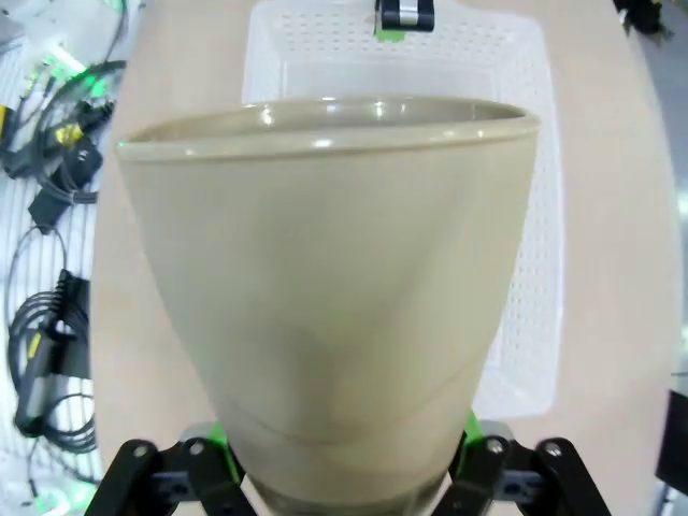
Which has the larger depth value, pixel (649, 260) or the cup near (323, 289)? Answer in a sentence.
Checking pixel (649, 260) against the cup near (323, 289), the farther from the camera turns out to be pixel (649, 260).
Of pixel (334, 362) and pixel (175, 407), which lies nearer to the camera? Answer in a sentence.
Pixel (334, 362) and pixel (175, 407) differ in depth, and the closer of them is pixel (334, 362).
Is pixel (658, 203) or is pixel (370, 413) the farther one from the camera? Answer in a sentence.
Of the two, pixel (658, 203) and pixel (370, 413), the farther is pixel (658, 203).
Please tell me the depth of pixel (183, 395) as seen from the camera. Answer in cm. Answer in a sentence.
Pixel (183, 395) is at a depth of 30.4 cm.
